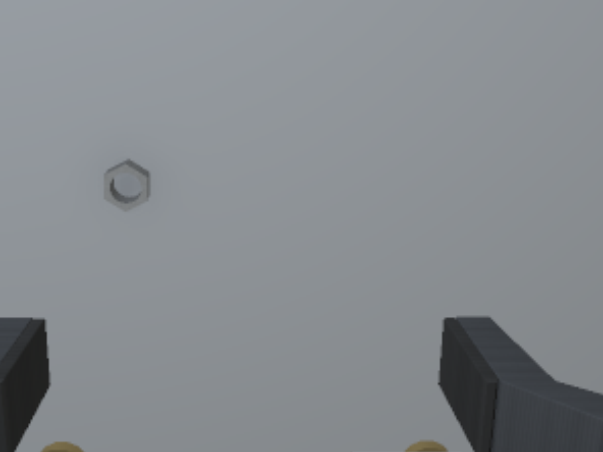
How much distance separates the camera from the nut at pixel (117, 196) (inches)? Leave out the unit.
6.3
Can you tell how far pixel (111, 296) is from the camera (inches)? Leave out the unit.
6.7
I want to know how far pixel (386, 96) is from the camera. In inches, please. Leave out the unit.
6.4
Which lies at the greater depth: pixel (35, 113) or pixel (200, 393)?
pixel (200, 393)
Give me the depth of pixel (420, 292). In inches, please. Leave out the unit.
7.0
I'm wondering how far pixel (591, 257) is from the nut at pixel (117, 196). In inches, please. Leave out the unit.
4.5
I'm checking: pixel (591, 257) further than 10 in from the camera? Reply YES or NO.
NO
